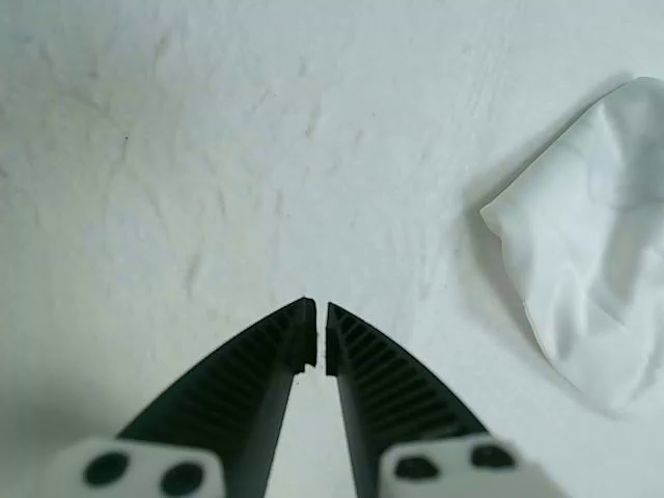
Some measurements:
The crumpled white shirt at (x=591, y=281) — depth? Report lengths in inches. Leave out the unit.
11.0
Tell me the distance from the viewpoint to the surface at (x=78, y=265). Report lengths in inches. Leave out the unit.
10.4
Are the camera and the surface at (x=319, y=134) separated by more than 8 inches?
Yes.
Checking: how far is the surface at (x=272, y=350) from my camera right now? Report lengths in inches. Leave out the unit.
4.4
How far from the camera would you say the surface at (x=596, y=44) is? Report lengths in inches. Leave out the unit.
11.5
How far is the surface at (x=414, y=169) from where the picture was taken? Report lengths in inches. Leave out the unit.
11.1
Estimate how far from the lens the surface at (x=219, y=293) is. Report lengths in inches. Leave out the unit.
10.8
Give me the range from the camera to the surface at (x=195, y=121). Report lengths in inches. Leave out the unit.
10.5
